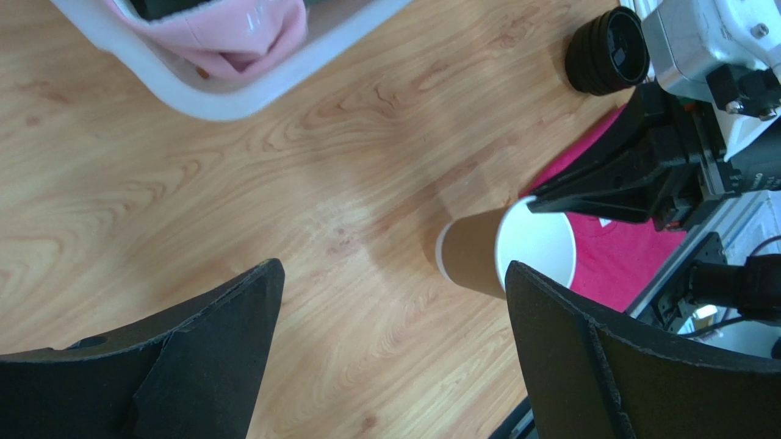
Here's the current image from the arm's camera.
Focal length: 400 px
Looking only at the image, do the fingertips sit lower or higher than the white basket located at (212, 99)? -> lower
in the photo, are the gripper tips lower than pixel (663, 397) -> no
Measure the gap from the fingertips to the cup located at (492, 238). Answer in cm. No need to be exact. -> 16 centimetres
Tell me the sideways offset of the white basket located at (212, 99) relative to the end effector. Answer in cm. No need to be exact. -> 10 centimetres left
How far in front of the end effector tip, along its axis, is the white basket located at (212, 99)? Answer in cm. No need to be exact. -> 10 centimetres
